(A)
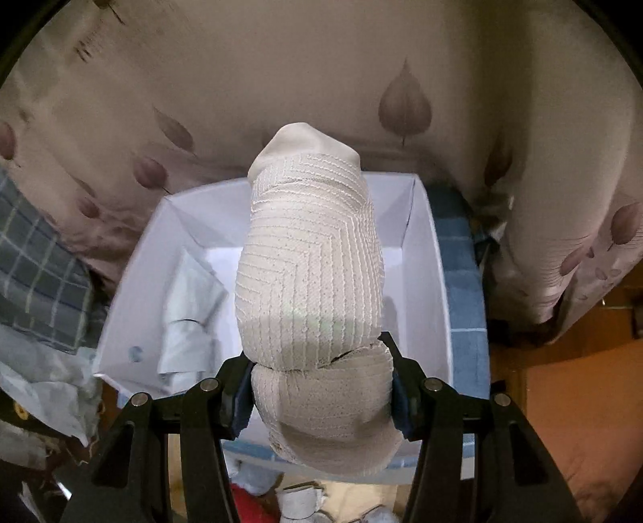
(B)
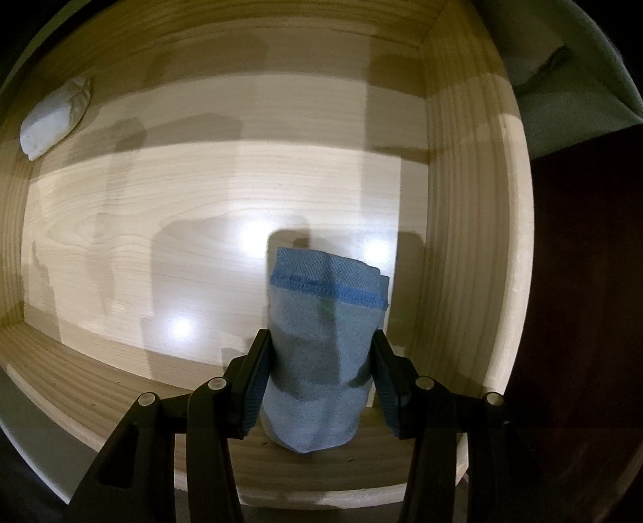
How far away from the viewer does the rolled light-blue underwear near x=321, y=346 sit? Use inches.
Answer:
Approx. 3.5 inches
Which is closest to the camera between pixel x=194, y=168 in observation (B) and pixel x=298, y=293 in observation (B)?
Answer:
Pixel x=298, y=293 in observation (B)
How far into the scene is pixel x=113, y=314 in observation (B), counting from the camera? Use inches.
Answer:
Approx. 5.4 inches
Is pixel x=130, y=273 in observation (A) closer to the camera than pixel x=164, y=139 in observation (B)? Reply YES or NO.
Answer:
NO
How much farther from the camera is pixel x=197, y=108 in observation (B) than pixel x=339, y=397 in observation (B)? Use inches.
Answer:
Approx. 1.1 inches
